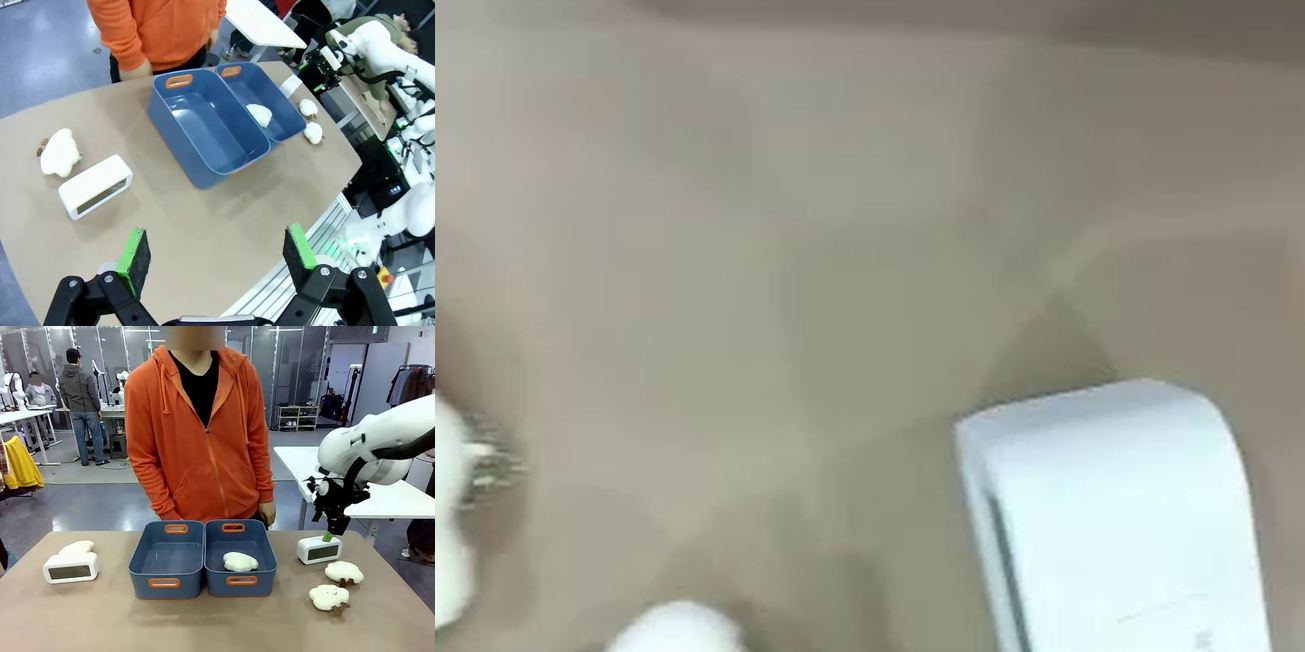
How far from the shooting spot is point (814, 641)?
26.4 cm

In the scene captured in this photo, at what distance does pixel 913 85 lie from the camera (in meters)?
0.258

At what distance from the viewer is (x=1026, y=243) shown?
0.260 metres

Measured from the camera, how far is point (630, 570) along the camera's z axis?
26.3cm

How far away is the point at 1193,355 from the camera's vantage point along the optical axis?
26.1 cm

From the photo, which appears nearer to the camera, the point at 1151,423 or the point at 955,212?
the point at 1151,423

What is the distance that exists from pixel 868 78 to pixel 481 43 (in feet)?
0.321

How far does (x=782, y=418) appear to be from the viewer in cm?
26.1

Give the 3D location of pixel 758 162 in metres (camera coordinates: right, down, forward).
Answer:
(-0.027, -0.040, 0.258)

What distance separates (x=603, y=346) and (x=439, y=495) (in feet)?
0.178

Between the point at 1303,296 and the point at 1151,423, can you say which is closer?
the point at 1151,423

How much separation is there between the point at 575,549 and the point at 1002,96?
15.3 centimetres

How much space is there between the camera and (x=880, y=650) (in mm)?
264

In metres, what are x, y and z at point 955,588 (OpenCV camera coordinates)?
(0.021, 0.065, 0.264)

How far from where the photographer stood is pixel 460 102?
25.6cm

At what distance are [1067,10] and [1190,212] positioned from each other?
0.059 m

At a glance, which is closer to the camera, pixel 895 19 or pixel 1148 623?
pixel 1148 623

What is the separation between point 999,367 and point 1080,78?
7.4 centimetres

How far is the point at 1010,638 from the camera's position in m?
0.253

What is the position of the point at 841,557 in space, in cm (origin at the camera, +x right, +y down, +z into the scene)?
(-0.7, 5.7, 26.3)

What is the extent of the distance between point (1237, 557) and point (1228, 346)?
0.265ft
